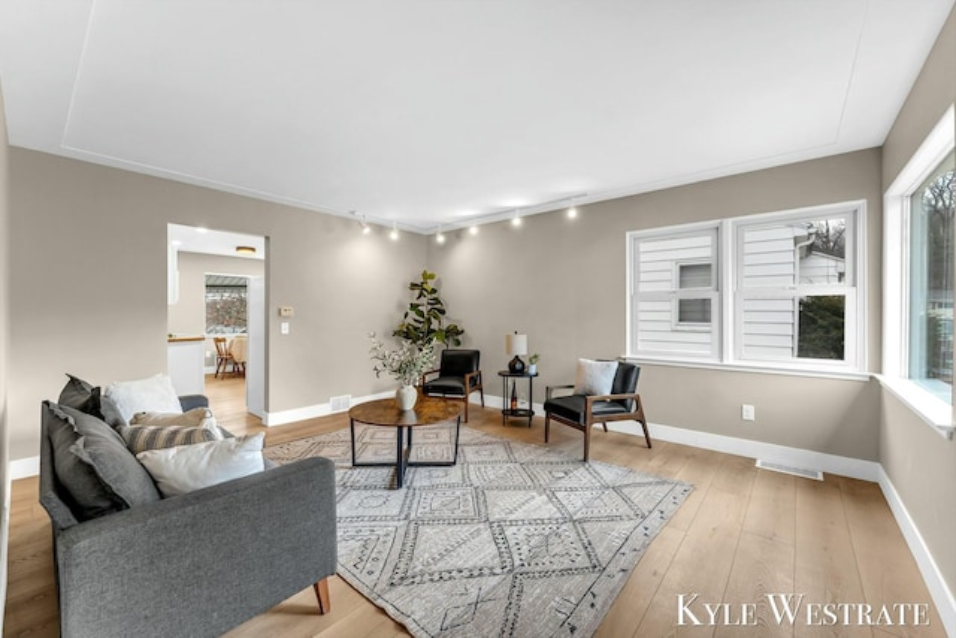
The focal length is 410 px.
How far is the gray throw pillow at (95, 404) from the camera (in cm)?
223.6
